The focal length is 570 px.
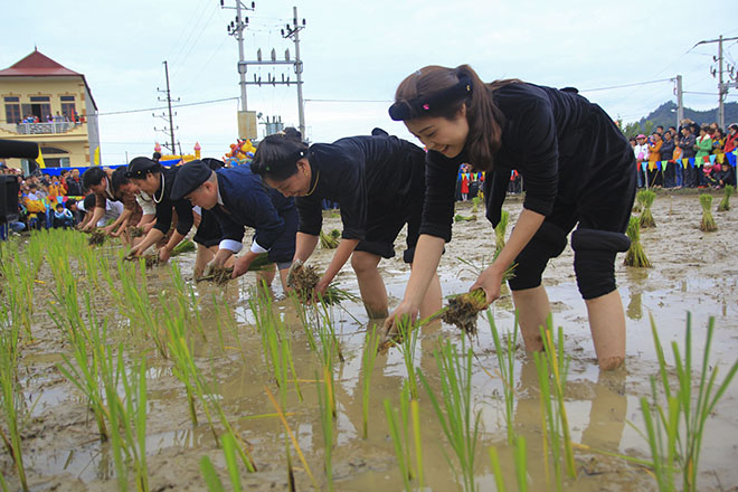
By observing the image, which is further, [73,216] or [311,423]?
[73,216]

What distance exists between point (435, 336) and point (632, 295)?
1334 millimetres

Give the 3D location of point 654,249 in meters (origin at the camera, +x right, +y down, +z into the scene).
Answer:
(2.50, 0.03, 5.00)

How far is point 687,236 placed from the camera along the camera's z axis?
566 centimetres

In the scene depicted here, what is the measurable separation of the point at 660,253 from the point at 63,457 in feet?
15.2

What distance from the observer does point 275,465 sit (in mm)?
1461

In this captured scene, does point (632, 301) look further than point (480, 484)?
Yes

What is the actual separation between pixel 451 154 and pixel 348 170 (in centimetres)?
82

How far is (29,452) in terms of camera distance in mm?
1649

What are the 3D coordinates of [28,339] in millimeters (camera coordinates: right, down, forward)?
(-1749, 480, 2939)

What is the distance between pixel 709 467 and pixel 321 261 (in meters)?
4.75

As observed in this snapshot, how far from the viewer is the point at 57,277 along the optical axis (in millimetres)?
4051

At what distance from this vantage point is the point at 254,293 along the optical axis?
13.2ft

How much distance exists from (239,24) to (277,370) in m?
24.9

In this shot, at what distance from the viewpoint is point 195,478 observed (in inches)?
56.1

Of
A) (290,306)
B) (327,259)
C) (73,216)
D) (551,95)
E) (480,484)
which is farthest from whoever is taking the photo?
(73,216)

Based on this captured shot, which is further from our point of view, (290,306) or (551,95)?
(290,306)

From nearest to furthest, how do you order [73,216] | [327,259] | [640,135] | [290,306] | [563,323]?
1. [563,323]
2. [290,306]
3. [327,259]
4. [640,135]
5. [73,216]

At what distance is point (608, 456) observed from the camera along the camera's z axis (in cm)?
136

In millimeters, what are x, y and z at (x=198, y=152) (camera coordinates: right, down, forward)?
(-5457, -2988, 18312)

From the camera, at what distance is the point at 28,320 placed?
3.11 m

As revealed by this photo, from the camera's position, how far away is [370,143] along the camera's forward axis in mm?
2840

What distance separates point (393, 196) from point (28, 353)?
6.24 feet
